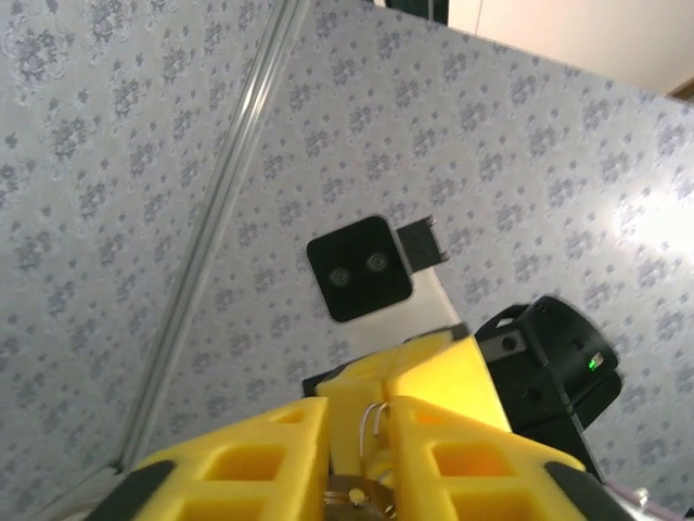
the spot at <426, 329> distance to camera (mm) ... 192
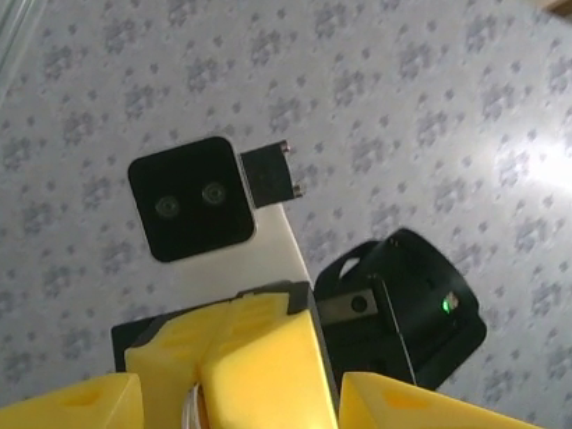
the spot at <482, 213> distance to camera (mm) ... 721
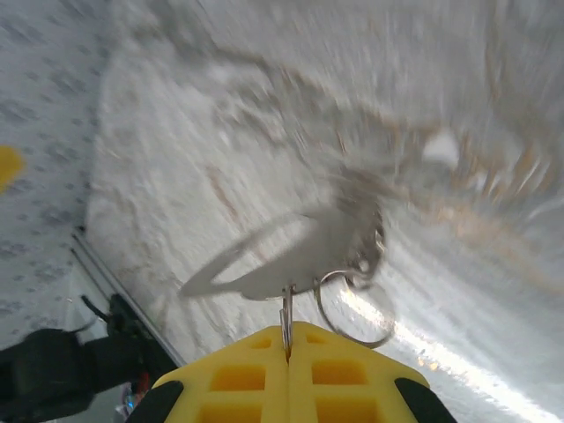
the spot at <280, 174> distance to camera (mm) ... 281
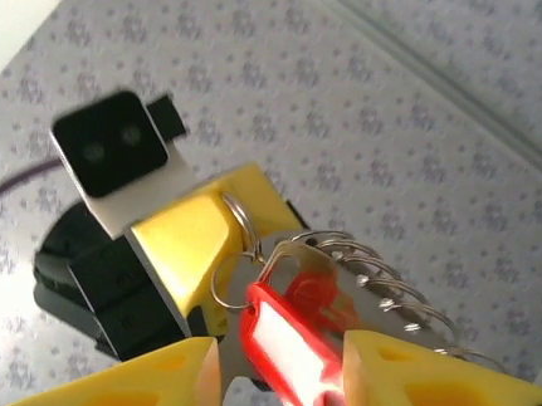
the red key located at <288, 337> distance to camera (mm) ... 124
